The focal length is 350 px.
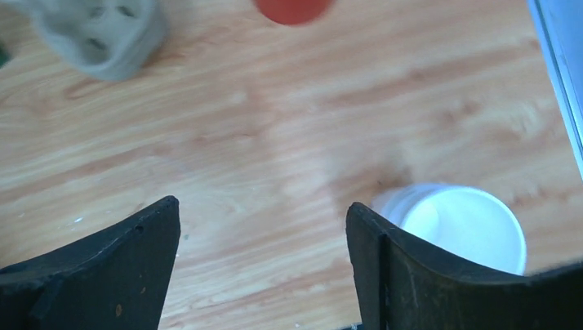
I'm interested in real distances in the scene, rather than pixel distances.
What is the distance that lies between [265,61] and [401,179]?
0.21 m

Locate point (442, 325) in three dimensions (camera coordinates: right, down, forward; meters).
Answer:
(0.027, 0.028, 0.063)

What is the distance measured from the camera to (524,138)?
0.42 m

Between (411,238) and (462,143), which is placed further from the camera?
(462,143)

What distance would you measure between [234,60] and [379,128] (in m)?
0.19

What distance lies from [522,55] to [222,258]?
0.42 m

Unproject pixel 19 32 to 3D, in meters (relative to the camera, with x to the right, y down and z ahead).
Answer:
(-0.331, -0.161, 0.405)

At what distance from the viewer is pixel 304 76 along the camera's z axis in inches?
16.25

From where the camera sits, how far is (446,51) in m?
0.42

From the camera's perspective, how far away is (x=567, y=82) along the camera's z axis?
0.45 metres

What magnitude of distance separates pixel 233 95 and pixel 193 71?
5.6 centimetres

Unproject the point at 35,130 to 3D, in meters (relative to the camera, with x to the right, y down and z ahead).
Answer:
(-0.310, -0.042, 0.406)

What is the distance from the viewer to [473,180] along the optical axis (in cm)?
41.6

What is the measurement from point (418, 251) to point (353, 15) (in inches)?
15.05

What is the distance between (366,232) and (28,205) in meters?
0.45

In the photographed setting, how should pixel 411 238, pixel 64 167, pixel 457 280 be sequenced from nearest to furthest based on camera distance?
pixel 457 280 → pixel 411 238 → pixel 64 167

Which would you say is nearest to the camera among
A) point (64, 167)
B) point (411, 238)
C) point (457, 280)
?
point (457, 280)

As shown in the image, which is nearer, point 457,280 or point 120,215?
point 457,280

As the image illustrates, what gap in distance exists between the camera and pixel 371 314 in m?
0.11

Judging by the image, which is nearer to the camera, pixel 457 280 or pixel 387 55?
pixel 457 280

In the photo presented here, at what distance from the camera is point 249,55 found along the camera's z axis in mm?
412

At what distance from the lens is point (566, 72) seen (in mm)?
444

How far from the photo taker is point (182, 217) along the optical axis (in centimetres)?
40.9
